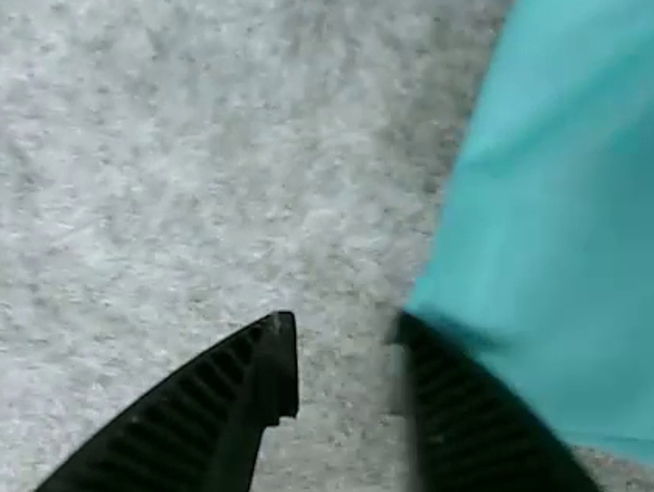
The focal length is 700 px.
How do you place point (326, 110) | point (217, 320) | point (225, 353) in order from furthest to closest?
point (217, 320) → point (326, 110) → point (225, 353)

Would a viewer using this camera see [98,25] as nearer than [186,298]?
Yes

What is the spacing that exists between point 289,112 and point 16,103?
0.184 feet

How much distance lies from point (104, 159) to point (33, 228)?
0.085 feet

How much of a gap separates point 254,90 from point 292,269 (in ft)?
0.142

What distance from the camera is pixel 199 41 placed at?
0.135 m

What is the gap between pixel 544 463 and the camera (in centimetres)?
9.2

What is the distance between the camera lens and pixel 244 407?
0.107m

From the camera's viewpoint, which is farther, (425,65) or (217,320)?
(217,320)

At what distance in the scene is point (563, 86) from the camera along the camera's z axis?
13.1 cm

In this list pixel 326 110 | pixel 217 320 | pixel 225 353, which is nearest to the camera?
pixel 225 353

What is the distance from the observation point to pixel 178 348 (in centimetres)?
17.6

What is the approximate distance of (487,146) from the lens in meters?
0.138

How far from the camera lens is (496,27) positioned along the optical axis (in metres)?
0.131

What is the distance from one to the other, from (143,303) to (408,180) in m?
0.070

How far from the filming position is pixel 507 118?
0.135 m

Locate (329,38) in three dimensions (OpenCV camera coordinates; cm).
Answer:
(0.0, -4.0, 13.4)

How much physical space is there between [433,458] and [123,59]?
95 millimetres

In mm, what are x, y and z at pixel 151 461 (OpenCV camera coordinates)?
(-23, 28, 94)

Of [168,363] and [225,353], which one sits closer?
[225,353]

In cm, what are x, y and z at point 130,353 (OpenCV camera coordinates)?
(-4.9, 2.7, 17.8)

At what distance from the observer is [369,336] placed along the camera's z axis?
172 millimetres

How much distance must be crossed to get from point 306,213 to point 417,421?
0.065 metres
